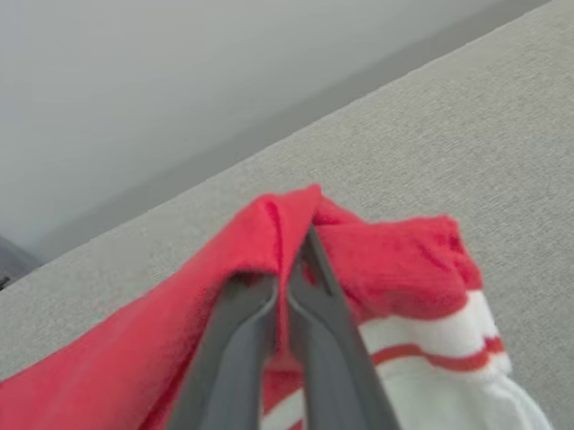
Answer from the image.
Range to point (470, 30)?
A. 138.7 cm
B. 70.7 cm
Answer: B
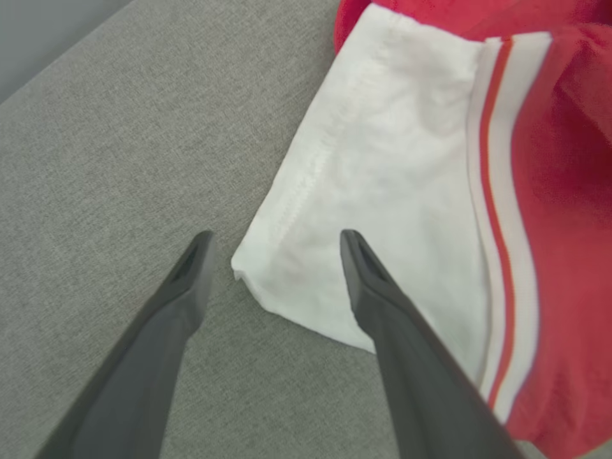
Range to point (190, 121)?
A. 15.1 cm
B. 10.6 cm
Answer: A
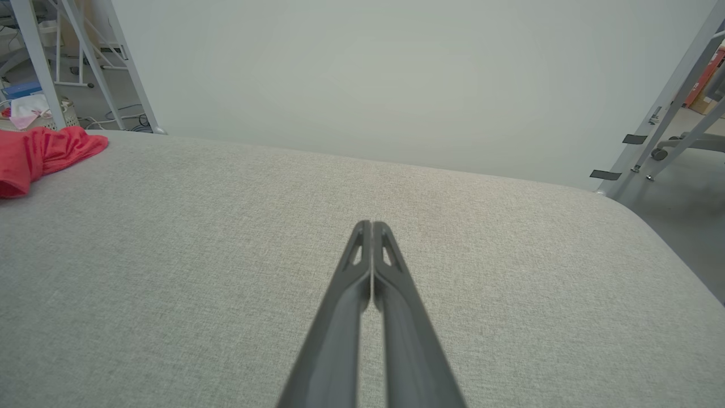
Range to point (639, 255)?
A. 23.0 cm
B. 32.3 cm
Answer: B
